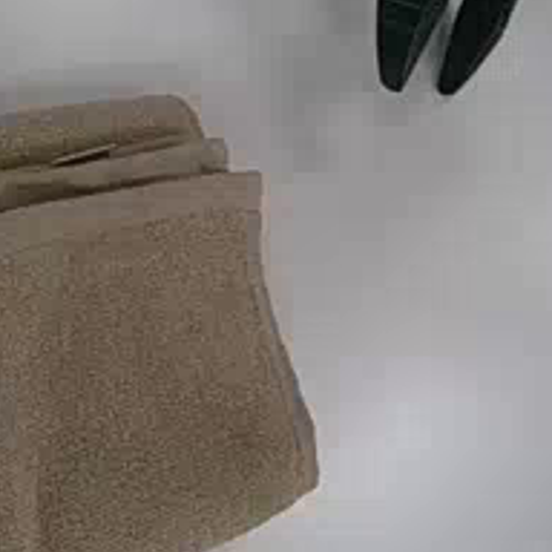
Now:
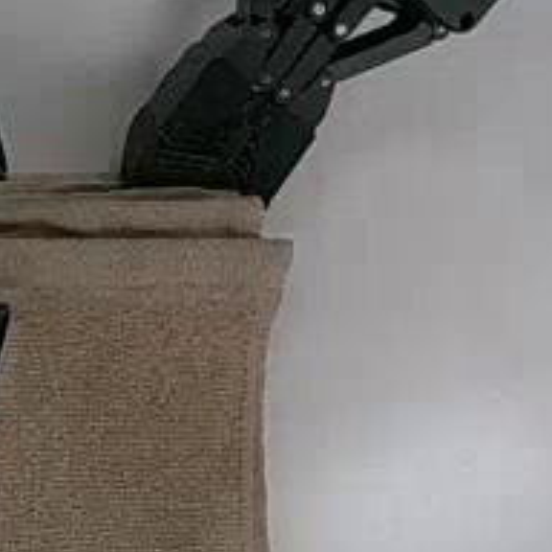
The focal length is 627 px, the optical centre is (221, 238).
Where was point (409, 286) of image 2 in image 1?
[358, 190]
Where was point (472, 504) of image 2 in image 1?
[439, 368]
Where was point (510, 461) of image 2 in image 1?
[461, 329]
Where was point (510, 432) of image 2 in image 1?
[457, 305]
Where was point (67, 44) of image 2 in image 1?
[52, 10]
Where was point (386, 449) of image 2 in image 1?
[364, 330]
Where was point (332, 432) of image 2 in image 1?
[318, 320]
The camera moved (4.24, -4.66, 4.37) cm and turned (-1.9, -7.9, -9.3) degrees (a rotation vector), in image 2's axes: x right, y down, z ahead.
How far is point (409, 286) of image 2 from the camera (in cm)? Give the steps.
In image 1: (358, 190)
Lens distortion: small
Without the rotation = (358, 190) rotated by (1.9, 7.9, 9.3) degrees = (460, 198)
Shift in y = 198 − 286 = -88 px
Pixels from centre = 198 − 238 = -40 px
Depth = (focal length × move down − pixels from centre × move ahead) / shift = (627 × (-4.66) − (-40) × 4.37) / (-88) = (-2921.82 − (-174.8)) / (-88) = -2747.02 / (-88) = 31.2 cm
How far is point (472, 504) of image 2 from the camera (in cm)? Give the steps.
In image 1: (439, 368)
Lens distortion: small
Without the rotation = (439, 368) rotated by (1.9, 7.9, 9.3) degrees = (515, 396)
Shift in y = 396 − 504 = -108 px
Pixels from centre = 396 − 238 = 158 px
Depth = (focal length × move down − pixels from centre × move ahead) / shift = (627 × (-4.66) − 158 × 4.37) / (-108) = (-2921.82 − 690.46) / (-108) = -3612.28 / (-108) = 33.4 cm
